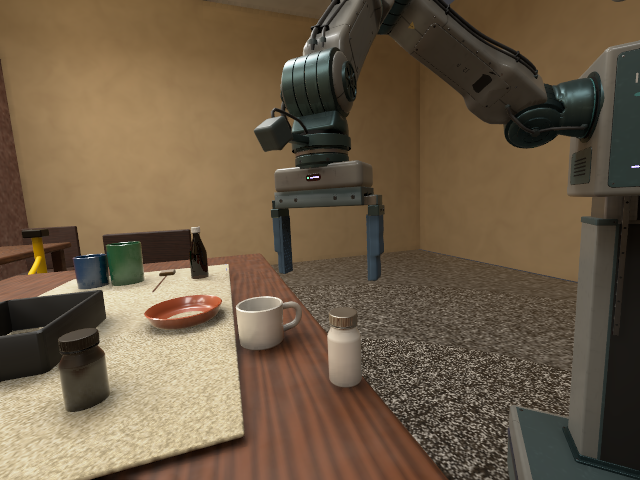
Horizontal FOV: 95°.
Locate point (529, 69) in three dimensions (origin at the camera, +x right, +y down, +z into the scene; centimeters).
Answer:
(41.2, -33.5, 57.3)

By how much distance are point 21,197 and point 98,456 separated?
5.129 m

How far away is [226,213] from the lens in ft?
15.151

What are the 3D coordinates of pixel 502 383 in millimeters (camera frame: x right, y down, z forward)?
(967, 761, 1543)

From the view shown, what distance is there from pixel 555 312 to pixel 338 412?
9.552ft

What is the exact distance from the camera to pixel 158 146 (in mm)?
4229

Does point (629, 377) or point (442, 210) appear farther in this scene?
point (442, 210)

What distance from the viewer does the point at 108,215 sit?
162.36 inches

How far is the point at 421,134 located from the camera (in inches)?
217.79

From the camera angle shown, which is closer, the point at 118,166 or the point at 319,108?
the point at 319,108

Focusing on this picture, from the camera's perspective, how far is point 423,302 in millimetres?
2808

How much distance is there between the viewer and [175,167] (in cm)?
432.6

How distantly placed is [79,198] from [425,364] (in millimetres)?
4721

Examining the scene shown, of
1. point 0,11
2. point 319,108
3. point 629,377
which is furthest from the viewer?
point 0,11

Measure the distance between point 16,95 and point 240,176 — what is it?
286.2 cm

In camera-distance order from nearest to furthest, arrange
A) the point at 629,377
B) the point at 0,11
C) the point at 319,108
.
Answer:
the point at 319,108 → the point at 629,377 → the point at 0,11

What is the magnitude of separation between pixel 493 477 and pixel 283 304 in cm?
112.8

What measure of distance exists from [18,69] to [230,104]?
255.1 cm

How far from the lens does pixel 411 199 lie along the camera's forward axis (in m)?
5.661

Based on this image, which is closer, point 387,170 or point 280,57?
point 280,57

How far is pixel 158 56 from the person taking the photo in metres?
4.115

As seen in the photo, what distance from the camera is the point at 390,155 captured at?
213.40 inches

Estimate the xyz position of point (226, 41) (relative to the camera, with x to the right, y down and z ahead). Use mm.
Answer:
(-1402, -2976, 4366)
